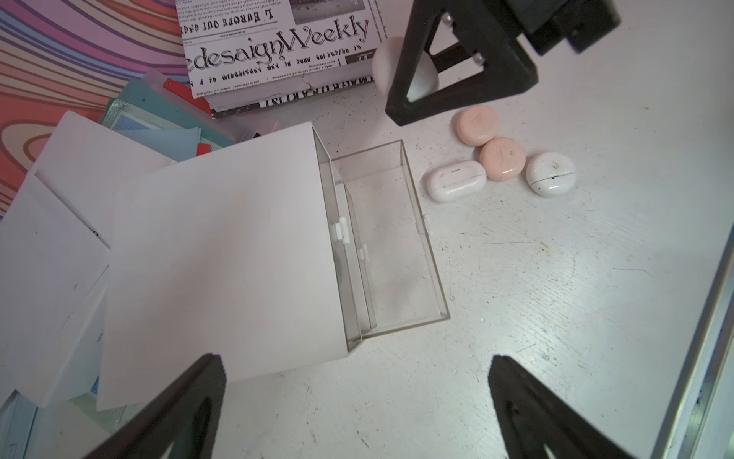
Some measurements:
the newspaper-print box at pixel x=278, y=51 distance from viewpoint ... 12.7 inches
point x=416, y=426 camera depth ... 10.1 inches
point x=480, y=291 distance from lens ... 11.0 inches
